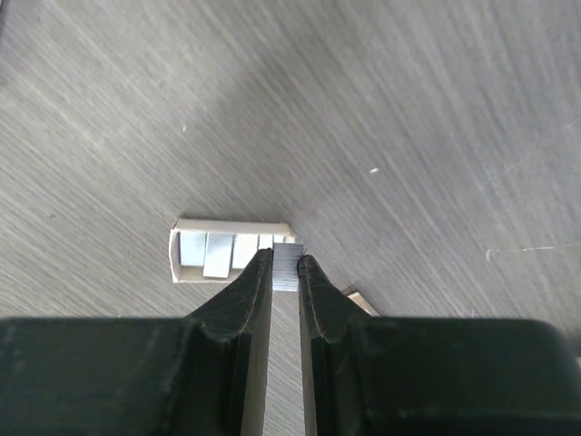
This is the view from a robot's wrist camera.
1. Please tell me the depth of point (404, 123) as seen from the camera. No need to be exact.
17cm
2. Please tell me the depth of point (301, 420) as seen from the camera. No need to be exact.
26cm
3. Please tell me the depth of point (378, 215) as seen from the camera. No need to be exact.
19cm
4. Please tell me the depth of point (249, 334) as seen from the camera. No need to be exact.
7cm
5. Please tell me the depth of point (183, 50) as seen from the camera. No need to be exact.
14cm
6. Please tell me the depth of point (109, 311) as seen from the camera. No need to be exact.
19cm
